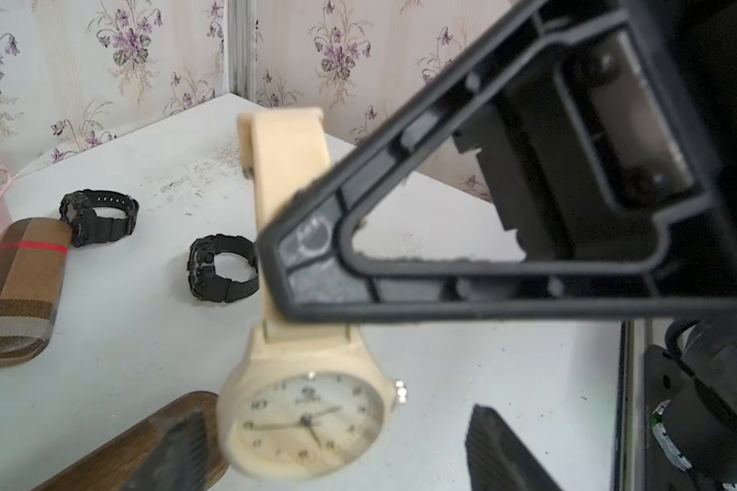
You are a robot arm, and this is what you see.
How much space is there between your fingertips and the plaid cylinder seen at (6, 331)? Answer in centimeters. 37.7
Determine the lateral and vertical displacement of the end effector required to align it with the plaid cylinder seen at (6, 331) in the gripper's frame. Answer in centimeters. left 27.0 and down 16.9
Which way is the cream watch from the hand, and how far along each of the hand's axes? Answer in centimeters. left 0.6, up 2.4 and back 1.2
